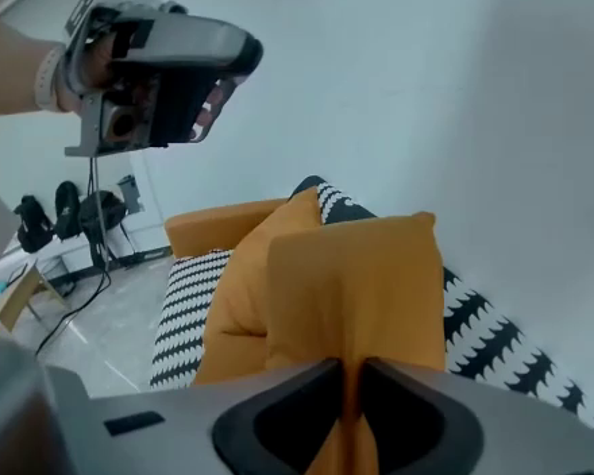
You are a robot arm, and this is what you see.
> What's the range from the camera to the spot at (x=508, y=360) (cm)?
14 centimetres or so.
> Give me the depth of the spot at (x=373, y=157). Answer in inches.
Estimated at 19 inches.
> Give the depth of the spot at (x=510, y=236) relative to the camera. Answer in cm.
18 centimetres, roughly.
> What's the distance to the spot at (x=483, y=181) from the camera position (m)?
0.21 metres from the camera.
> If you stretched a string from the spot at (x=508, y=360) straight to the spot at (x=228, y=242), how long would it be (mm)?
993 millimetres or so.
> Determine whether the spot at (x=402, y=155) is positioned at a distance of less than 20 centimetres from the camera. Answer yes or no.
No.
